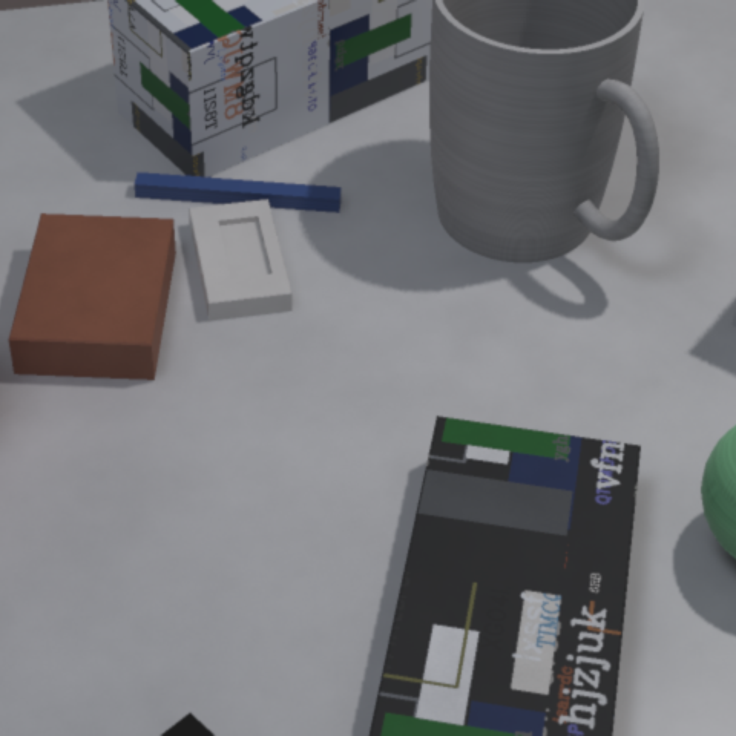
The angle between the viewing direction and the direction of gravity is 45 deg.
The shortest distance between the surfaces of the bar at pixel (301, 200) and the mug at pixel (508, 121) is 46 mm.
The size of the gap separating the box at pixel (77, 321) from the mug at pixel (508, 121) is 127 mm.
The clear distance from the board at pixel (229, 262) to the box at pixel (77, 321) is 9 mm.
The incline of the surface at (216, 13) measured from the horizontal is 0 deg.
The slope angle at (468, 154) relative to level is 87 deg.
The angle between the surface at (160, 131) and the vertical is 0 deg.
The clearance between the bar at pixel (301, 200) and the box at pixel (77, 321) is 40 mm.
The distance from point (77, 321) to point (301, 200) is 146 mm.
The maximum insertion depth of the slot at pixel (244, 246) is 3 mm.
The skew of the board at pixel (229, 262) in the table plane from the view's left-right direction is 79 deg.
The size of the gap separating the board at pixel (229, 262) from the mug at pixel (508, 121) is 81 mm.
